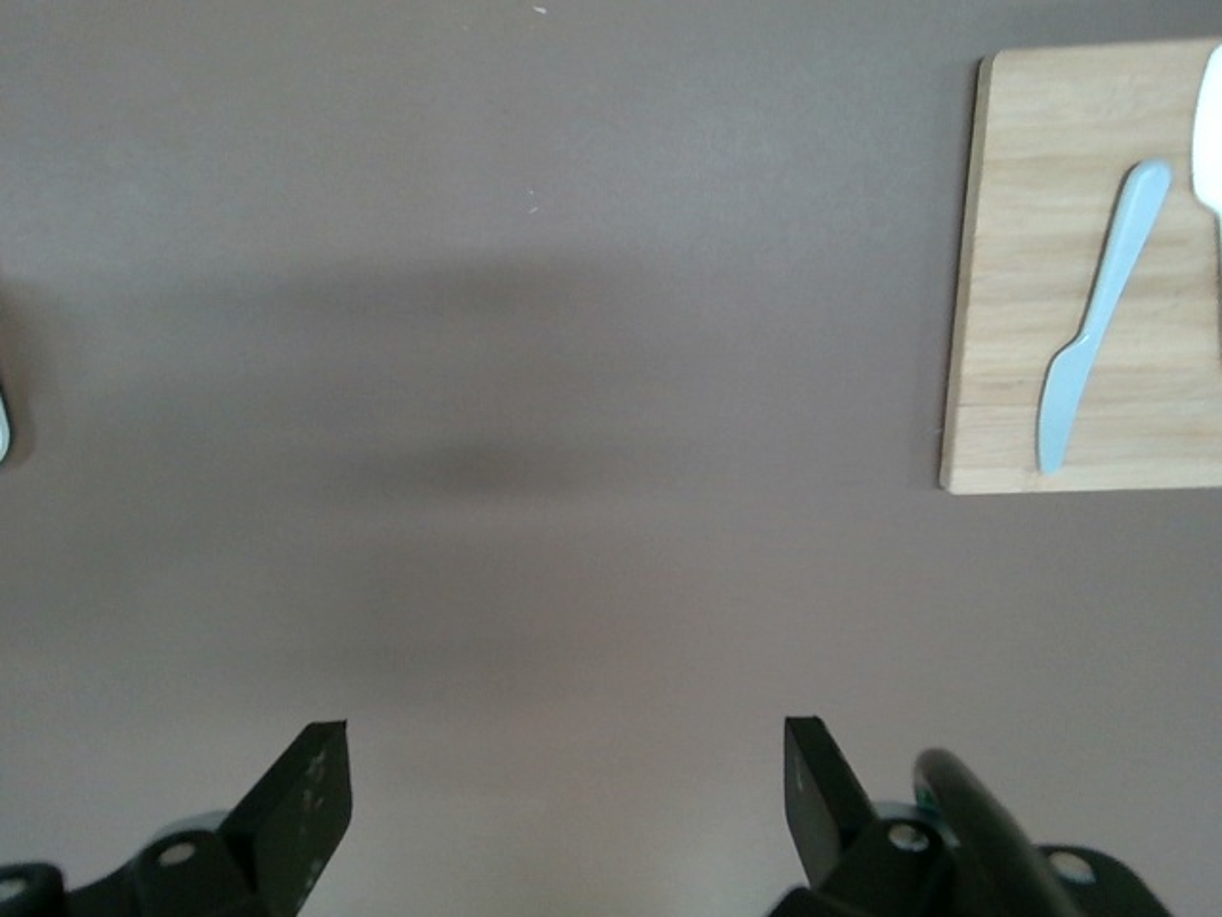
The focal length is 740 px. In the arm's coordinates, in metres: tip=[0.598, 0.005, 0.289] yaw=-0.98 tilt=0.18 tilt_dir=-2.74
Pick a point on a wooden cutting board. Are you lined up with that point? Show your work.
Wooden cutting board: pixel (1066, 115)
Where the gripper would land: (608, 420)
Error right in the image: about 0.238 m
Error up in the image: about 0.163 m
Image right, in the arm's axes = (cos(yaw), sin(yaw)) = (cos(-0.98), sin(-0.98)) = (0.557, -0.830)
Image up, in the arm's axes = (-sin(yaw), cos(yaw)) = (0.830, 0.557)
Move = error right * image right + error up * image up = 0.238 * (0.557, -0.830) + 0.163 * (0.830, 0.557) = (0.268, -0.107) m
Goal = tip + move = (0.598, 0.005) + (0.268, -0.107) = (0.866, -0.102) m
Distance to move = sqrt(0.268^2 + (-0.107)^2) = 0.289 m
Lined up (within 0.02 m)? 0.289 >= 0.02, so no
